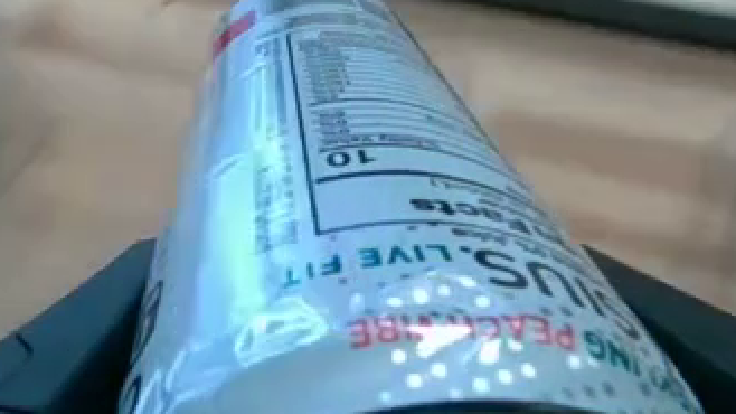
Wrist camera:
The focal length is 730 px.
From the camera, the surface at (247, 48) is more distant than the surface at (564, 303) by 6.1 centimetres.
The picture puts the surface at (397, 251) at a depth of 7.5 centimetres.
Given the surface at (705, 260) and the surface at (309, 285), the farther one from the lens is the surface at (705, 260).
